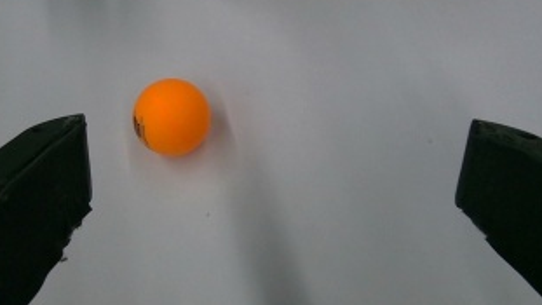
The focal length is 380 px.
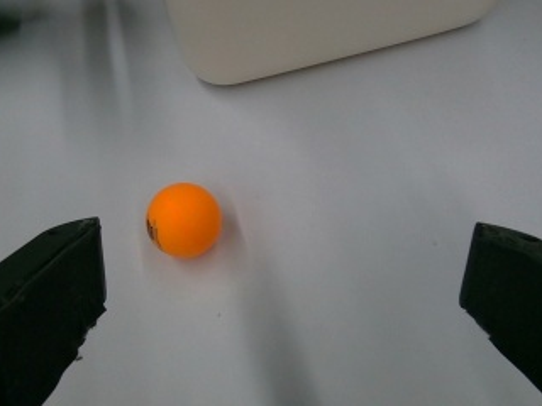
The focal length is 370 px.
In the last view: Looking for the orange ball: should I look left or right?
left
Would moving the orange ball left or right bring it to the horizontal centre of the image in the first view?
right
